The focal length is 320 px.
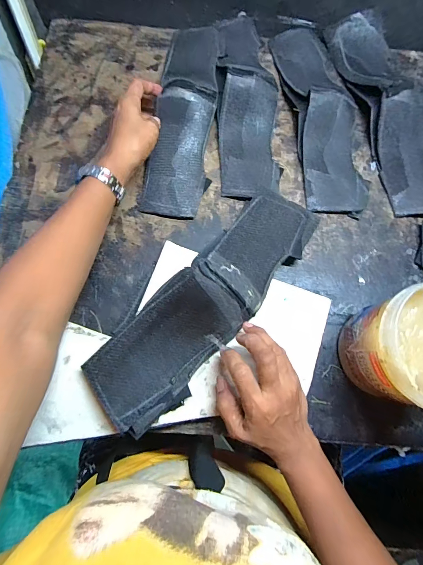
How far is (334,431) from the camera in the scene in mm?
377

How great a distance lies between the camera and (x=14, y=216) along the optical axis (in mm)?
430

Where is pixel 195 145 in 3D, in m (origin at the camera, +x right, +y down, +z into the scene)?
(-0.023, -0.196, 0.454)

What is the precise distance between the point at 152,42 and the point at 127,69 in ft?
0.223

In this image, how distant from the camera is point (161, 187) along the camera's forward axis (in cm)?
44.6

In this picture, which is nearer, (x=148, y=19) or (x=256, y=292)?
(x=256, y=292)

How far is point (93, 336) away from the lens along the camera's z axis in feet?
1.219

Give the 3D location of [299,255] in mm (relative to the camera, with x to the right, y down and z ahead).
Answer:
(115, -35, 415)

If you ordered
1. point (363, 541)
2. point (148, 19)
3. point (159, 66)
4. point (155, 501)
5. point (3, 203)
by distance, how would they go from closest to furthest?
1. point (155, 501)
2. point (363, 541)
3. point (3, 203)
4. point (159, 66)
5. point (148, 19)

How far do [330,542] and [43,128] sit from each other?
62.4cm

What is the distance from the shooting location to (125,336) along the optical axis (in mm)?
347

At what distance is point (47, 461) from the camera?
65.2 cm

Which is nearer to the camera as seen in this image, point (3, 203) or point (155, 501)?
point (155, 501)

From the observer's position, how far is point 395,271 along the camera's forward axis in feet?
1.435

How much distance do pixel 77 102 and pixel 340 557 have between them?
0.655 meters

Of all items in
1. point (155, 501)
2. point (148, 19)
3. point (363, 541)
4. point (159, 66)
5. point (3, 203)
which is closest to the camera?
point (155, 501)

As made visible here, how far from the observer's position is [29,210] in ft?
1.429

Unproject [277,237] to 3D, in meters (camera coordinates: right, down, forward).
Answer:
(0.084, -0.058, 0.406)

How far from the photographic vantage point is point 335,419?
38.0cm

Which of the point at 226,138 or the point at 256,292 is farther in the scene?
the point at 226,138

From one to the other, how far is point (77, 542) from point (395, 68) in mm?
740

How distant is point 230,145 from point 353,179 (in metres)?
0.185

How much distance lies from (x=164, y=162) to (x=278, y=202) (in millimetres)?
169
